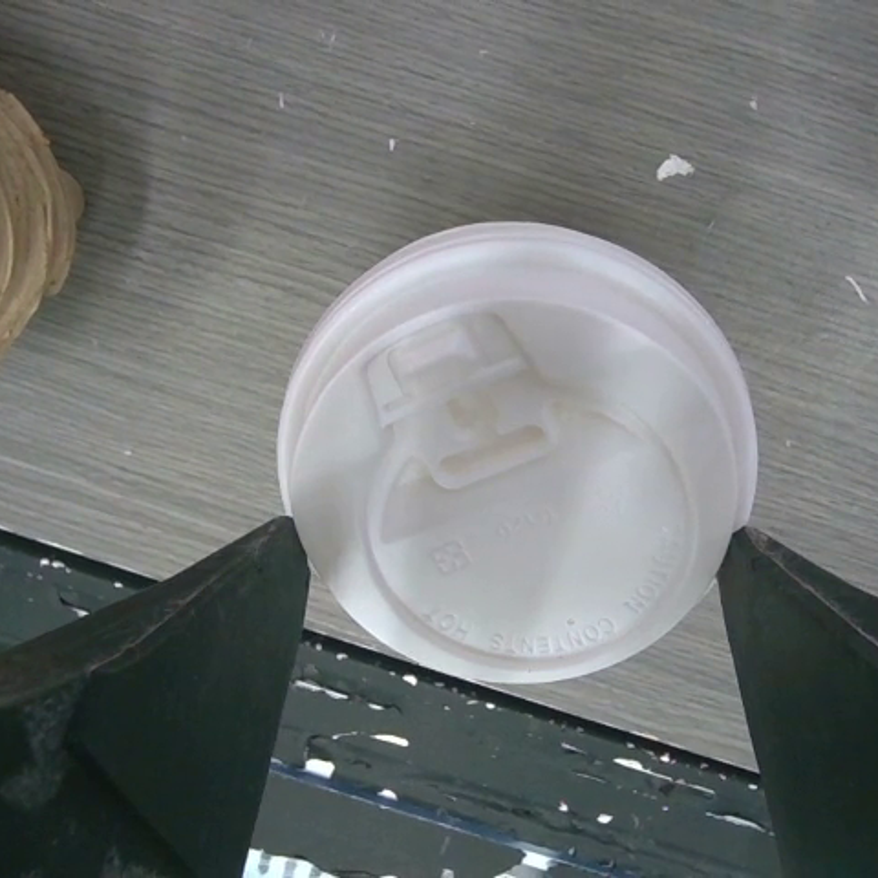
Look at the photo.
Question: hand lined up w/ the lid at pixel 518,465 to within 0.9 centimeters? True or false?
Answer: false

